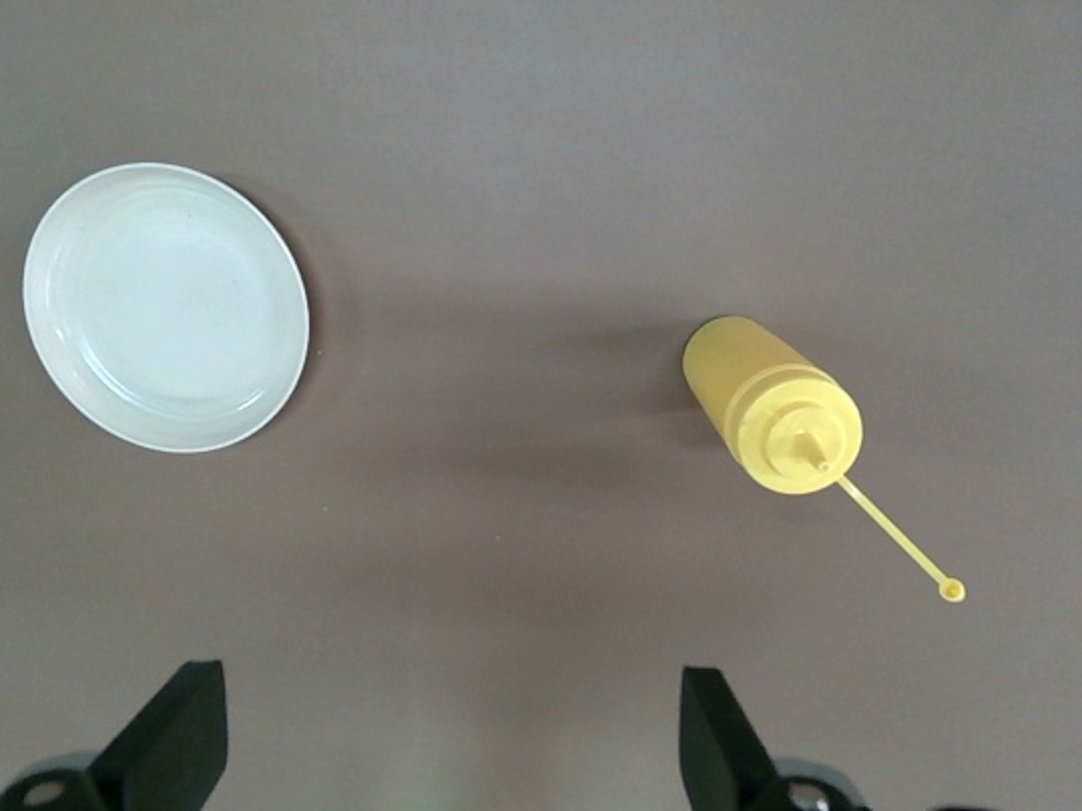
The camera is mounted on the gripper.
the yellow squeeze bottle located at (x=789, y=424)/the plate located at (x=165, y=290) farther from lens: The plate
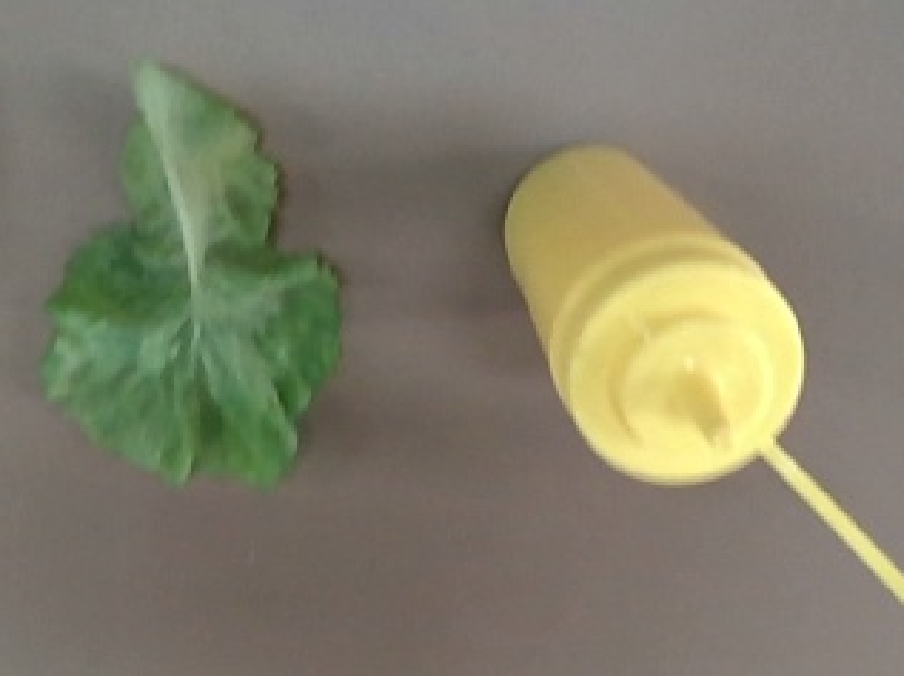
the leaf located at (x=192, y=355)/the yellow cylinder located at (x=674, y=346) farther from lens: The leaf
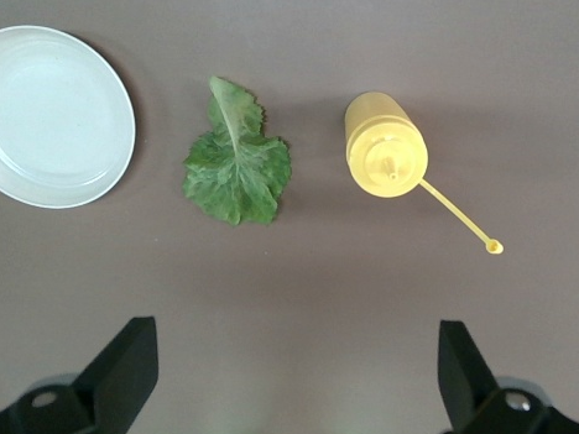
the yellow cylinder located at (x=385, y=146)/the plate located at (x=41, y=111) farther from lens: The plate
